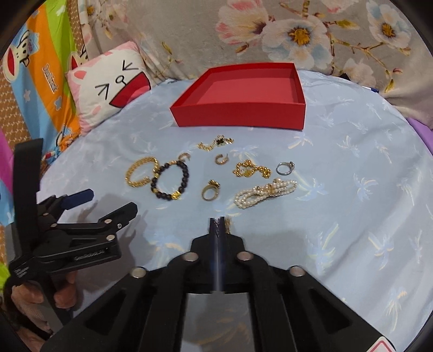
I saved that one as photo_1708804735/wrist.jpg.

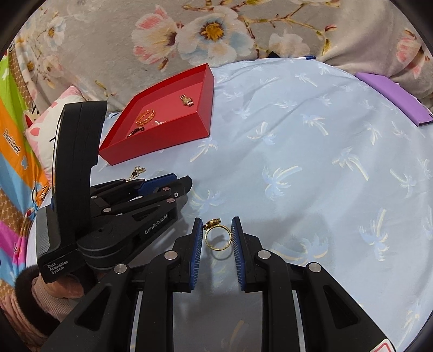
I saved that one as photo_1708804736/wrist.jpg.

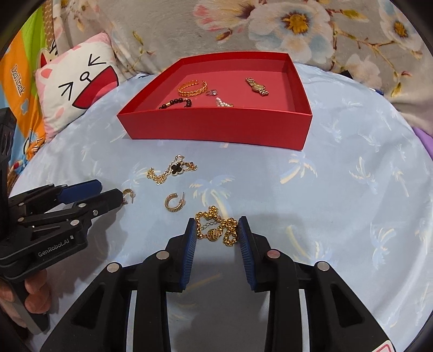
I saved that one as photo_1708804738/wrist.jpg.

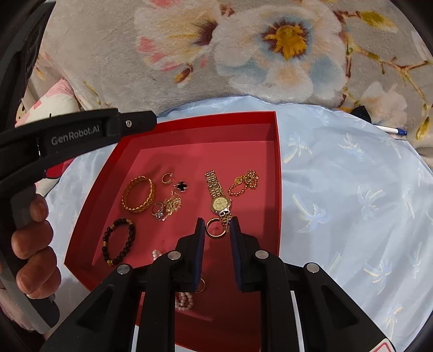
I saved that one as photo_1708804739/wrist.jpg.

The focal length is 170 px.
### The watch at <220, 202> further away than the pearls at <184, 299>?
Yes

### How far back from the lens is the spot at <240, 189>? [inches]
Roughly 7.5 in

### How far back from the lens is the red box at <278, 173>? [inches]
Roughly 5.3 in

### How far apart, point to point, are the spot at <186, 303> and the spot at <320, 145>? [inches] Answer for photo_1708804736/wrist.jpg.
Roughly 9.1 in

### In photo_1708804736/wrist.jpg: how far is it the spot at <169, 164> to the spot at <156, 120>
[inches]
Roughly 6.8 in

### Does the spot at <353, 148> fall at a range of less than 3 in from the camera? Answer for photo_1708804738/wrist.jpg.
No

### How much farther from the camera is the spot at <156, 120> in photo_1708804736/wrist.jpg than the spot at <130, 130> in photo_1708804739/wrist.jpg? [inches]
9.7 in

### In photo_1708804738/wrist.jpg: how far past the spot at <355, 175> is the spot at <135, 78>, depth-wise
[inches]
Roughly 13.6 in

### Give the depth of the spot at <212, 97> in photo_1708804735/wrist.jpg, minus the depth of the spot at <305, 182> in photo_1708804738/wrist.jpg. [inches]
9.1 in

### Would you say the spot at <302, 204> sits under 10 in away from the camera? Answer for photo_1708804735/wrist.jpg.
Yes

